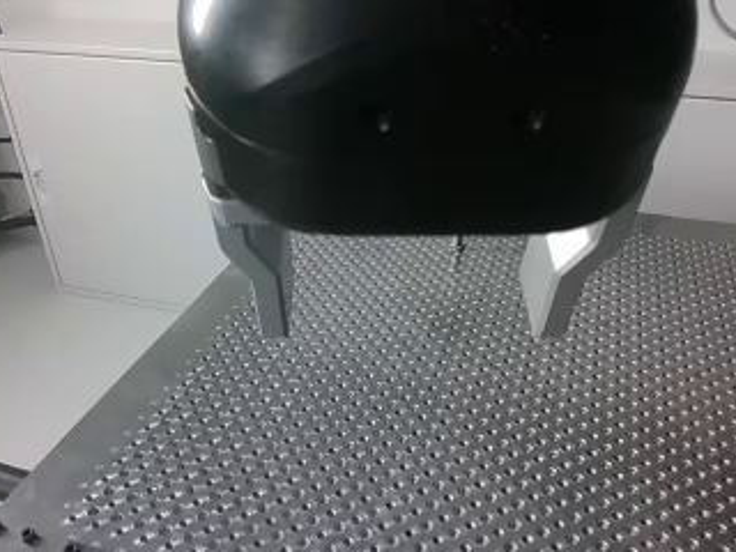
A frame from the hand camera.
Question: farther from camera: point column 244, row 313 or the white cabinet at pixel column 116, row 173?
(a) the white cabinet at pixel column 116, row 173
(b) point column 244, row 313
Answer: (a) the white cabinet at pixel column 116, row 173

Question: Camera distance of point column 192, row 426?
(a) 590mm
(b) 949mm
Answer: (a) 590mm

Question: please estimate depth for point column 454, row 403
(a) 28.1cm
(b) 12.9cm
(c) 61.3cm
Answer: (c) 61.3cm

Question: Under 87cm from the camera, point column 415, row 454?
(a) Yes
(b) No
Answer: (a) Yes

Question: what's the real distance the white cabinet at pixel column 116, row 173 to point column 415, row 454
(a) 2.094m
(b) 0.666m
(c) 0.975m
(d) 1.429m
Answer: (d) 1.429m

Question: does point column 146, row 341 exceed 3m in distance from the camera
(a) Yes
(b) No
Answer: (b) No

